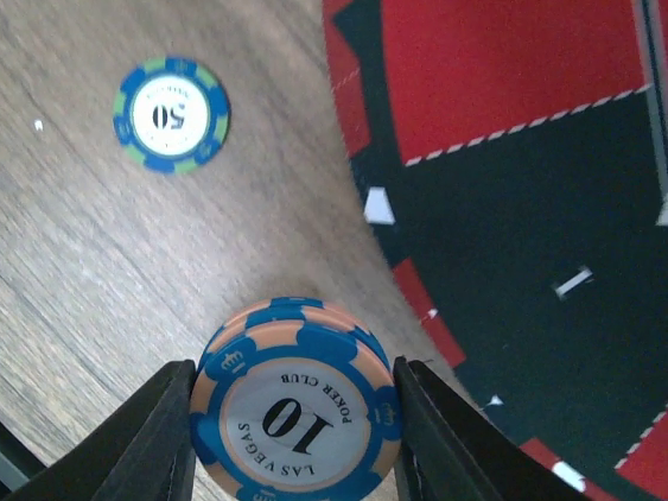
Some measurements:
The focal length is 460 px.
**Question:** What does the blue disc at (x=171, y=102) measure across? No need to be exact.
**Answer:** My estimate is 4 cm.

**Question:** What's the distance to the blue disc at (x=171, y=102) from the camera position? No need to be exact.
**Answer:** Depth: 16 cm.

